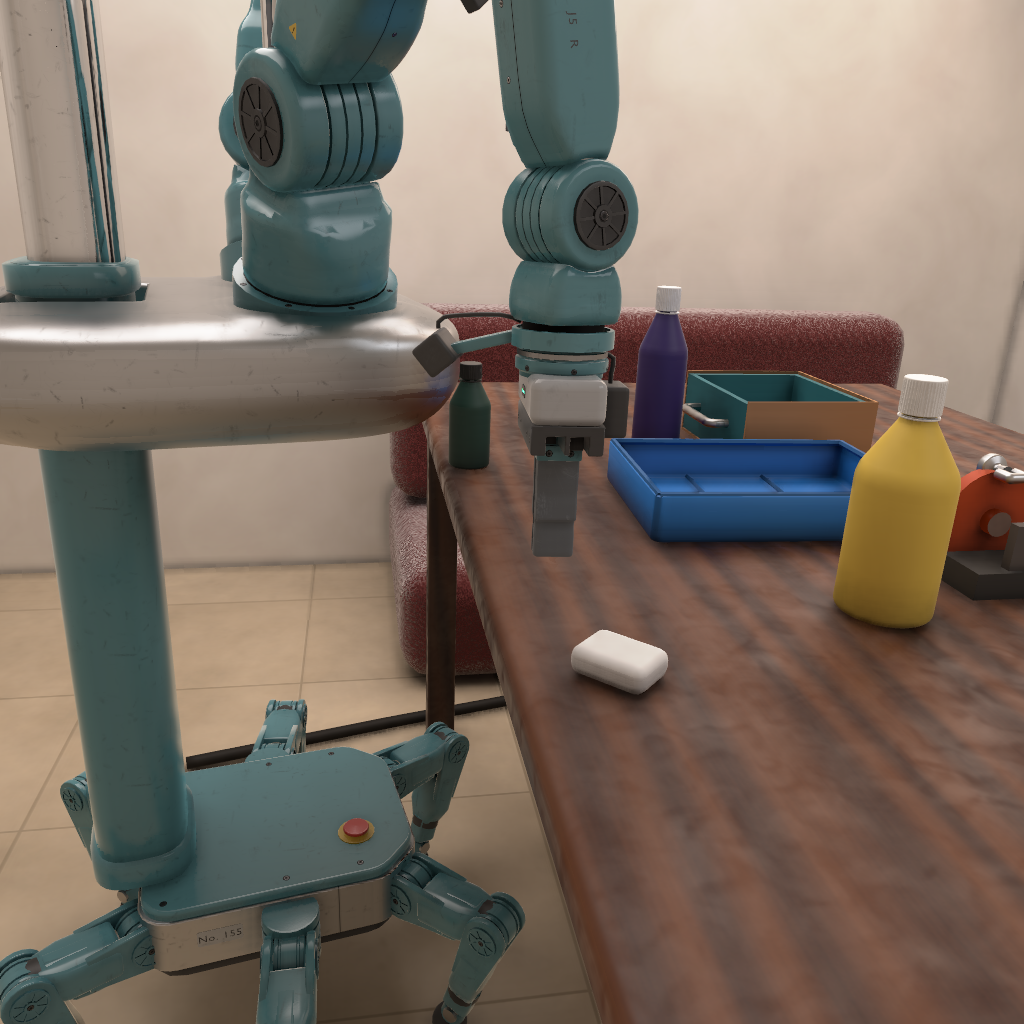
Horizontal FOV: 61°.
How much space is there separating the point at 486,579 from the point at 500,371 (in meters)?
1.539

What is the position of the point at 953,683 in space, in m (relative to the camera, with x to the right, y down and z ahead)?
(0.320, 0.124, 0.634)

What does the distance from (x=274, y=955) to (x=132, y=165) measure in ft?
6.473

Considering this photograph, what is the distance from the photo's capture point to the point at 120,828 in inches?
40.36

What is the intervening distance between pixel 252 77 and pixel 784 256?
7.149ft

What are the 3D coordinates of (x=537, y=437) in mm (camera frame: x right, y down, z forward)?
(17, -48, 567)

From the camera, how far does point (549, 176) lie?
1.782 feet

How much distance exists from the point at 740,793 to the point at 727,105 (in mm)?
2346

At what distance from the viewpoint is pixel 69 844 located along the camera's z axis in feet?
4.888

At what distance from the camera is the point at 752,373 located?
4.356 feet

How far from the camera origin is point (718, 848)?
0.461 meters

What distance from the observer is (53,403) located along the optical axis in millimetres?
701

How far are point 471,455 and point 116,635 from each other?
451mm

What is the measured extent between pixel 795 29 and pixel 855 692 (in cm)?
233.3

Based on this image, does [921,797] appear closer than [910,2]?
Yes

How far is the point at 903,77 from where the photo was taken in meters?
2.468

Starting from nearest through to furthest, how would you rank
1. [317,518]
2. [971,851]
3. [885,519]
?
[971,851] < [885,519] < [317,518]

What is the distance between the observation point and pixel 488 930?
1.044 metres

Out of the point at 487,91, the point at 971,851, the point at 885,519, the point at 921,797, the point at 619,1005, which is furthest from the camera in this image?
the point at 487,91

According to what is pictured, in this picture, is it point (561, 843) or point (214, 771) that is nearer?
point (561, 843)

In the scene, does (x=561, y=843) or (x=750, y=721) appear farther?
(x=750, y=721)

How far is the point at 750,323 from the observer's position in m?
2.358

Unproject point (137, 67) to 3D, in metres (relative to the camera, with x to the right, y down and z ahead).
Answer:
(-0.920, -1.092, 2.151)
